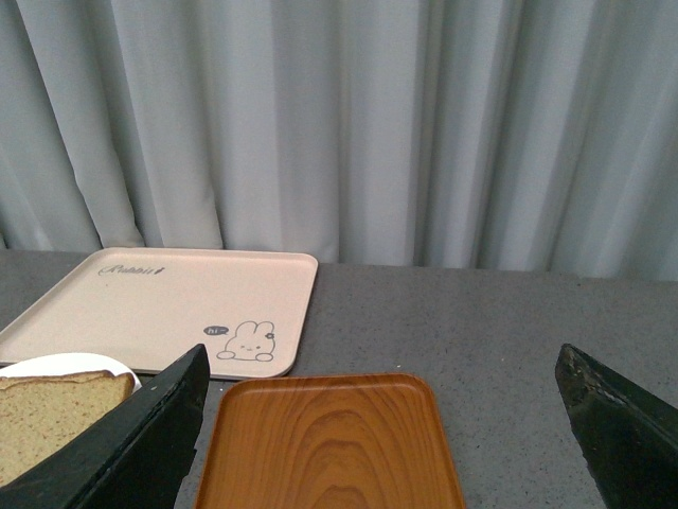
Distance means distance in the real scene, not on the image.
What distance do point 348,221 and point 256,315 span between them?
0.676 ft

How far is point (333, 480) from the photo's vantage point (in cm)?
36.6

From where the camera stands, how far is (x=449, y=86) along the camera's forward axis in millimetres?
569

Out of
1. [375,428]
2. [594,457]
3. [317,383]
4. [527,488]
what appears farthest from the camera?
[317,383]

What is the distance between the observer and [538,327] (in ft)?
1.793

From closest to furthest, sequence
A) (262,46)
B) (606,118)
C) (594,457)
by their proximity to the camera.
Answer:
(594,457), (262,46), (606,118)

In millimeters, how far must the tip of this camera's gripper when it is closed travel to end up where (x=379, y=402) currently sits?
362

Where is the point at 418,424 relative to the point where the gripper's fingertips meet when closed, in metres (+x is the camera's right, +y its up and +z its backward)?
(0.070, -0.139, -0.312)

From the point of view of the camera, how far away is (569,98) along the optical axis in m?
0.545

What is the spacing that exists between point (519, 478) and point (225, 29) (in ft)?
1.914

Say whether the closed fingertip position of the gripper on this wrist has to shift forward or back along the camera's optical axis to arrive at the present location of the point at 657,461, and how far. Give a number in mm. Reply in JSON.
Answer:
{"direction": "back", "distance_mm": 29}

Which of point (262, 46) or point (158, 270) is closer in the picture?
point (262, 46)

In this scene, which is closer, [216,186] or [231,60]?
[231,60]

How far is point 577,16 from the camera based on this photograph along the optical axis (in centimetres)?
50.4

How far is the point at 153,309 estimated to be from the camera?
0.582 m

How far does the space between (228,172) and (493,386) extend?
17.86 inches

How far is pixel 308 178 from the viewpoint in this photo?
1.998ft

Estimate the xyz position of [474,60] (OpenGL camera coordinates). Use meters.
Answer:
(0.173, 0.256, -0.540)

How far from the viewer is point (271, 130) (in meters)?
0.569

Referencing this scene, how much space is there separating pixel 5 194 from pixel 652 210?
1002 mm

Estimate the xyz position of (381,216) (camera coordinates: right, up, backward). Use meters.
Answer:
(0.064, 0.065, -0.639)

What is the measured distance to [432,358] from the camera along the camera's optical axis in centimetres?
49.6

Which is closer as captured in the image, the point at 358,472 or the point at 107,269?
the point at 358,472

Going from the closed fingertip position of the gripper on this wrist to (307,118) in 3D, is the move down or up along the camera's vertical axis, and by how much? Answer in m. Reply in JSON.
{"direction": "up", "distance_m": 0.212}

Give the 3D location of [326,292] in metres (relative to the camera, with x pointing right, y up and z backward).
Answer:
(-0.019, -0.048, -0.625)

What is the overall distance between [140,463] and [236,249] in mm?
636

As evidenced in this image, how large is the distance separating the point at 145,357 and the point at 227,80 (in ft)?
1.198
